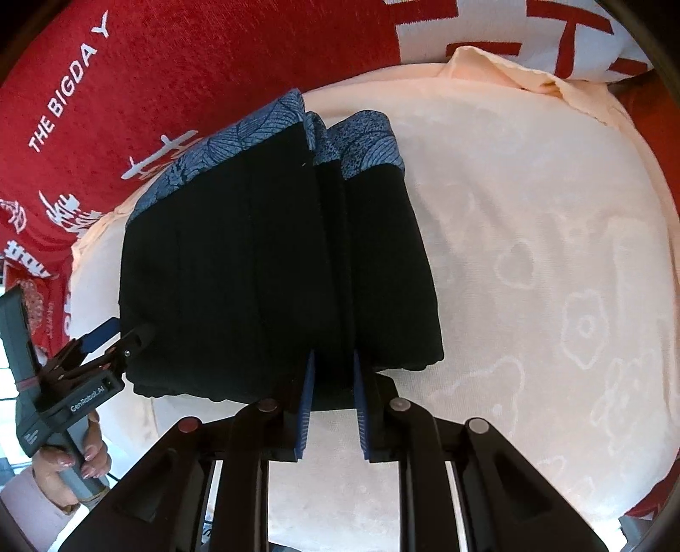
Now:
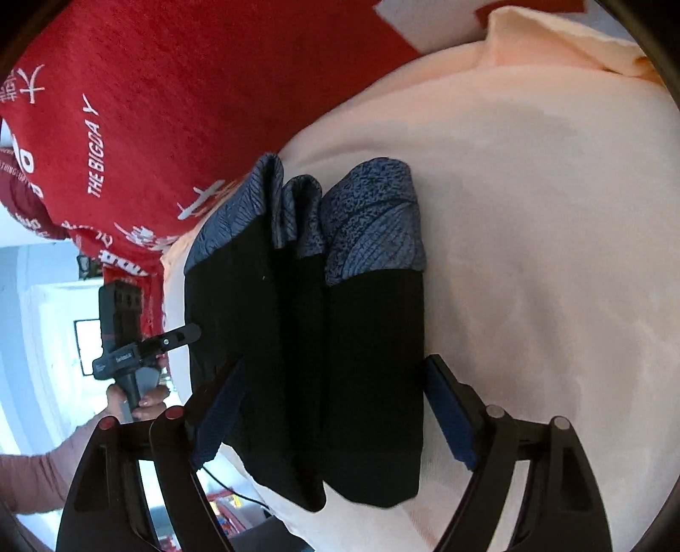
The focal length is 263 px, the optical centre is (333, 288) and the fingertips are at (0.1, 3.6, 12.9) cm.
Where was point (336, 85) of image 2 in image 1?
[338, 64]
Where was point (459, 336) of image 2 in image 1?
[434, 225]
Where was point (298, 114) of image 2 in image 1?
[299, 80]
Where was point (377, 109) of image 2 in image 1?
[361, 90]
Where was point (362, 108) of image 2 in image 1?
[349, 88]
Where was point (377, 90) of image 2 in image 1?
[362, 79]
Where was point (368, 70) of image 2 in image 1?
[363, 61]
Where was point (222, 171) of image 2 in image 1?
[204, 120]
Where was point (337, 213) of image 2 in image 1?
[348, 134]
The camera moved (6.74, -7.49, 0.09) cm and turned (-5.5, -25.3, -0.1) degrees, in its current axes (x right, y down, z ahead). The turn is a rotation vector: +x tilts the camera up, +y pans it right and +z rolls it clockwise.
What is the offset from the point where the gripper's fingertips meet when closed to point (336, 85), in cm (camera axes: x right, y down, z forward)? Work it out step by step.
In image 1: (338, 64)
Lens distortion: noticeable, but triangulation still works here
Corrected for the turn = (338, 64) rotated by (5.5, 25.3, 0.1) degrees = (471, -16)
Disparity in x = 471 - 336 = 135 px
Pixels from centre = 471 - 333 = 138 px
Depth = (focal length × move right - pixels from centre × move ahead) / disparity = (263 × 6.74 - 138 × 0.09) / 135 = (1772.62 - 12.42) / 135 = 1760.2 / 135 = 13.0 cm
Right of the camera ≈ 0.2 cm
Down from the camera ≈ -13.0 cm
Offset = (right, down, depth) - fingertips = (0.2, -13.0, 13.0) - (0.1, 3.6, 12.9) = (0.1, -16.6, 0.1) cm
Would closing now pinch that exact spot? no
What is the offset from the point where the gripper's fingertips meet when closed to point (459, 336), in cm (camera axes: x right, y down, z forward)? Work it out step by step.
In image 1: (434, 225)
Lens distortion: too large to triangulate
Estimated depth ≈ 11.0 cm
Right of the camera ≈ 5.8 cm
Down from the camera ≈ 2.2 cm
Offset = (right, down, depth) - fingertips = (5.8, 2.2, 11.0) - (0.1, 3.6, 12.9) = (5.7, -1.4, -1.9) cm
Would closing now pinch that exact spot? no
